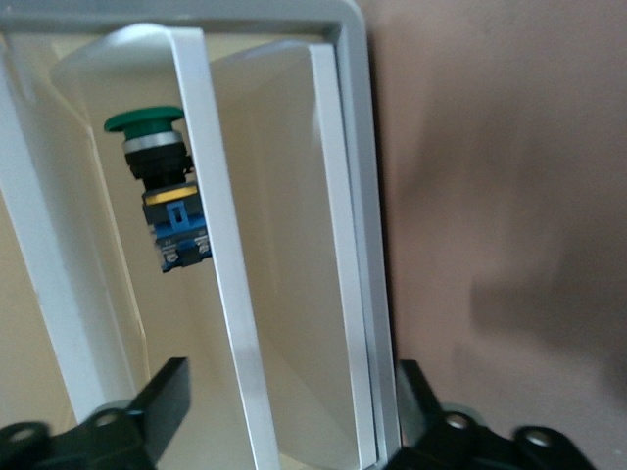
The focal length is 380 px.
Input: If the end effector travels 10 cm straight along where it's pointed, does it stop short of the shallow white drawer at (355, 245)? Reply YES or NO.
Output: NO
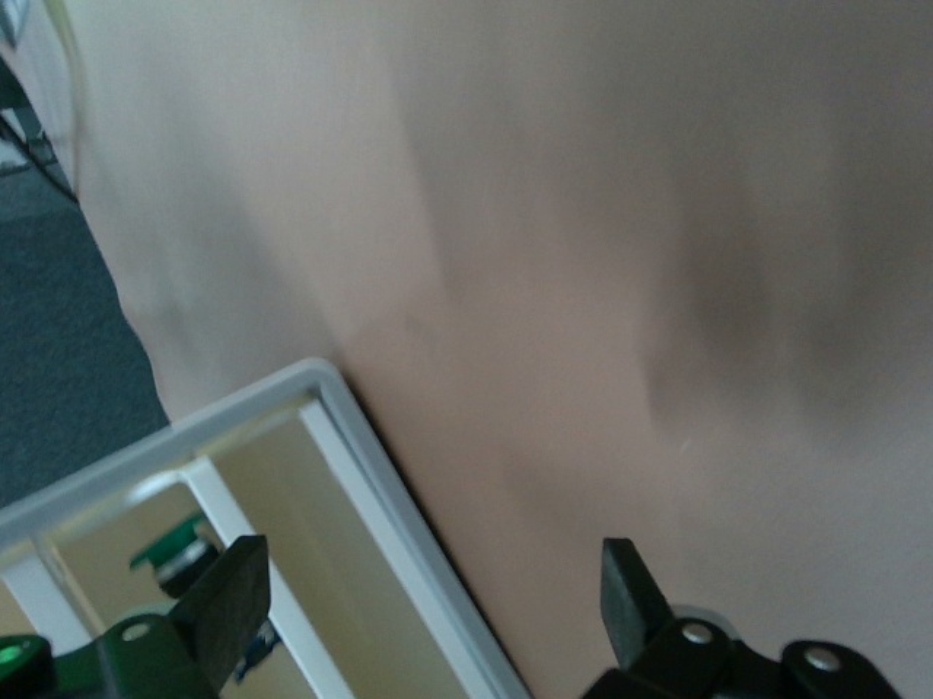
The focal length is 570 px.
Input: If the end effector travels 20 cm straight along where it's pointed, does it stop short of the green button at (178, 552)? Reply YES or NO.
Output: NO
